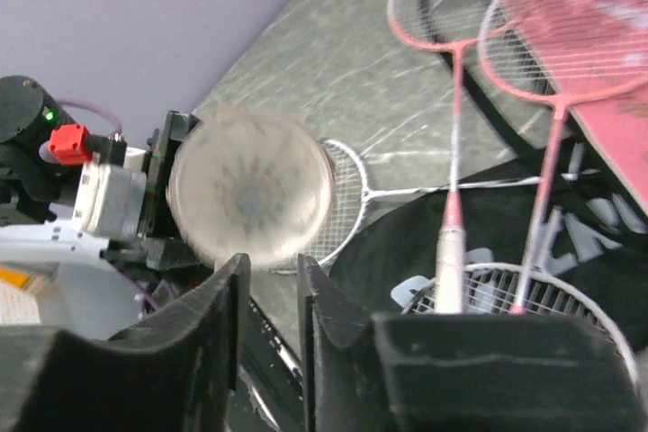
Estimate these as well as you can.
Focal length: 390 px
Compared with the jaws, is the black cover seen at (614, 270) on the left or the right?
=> Right
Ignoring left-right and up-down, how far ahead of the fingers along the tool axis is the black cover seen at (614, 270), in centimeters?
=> 10.8 cm
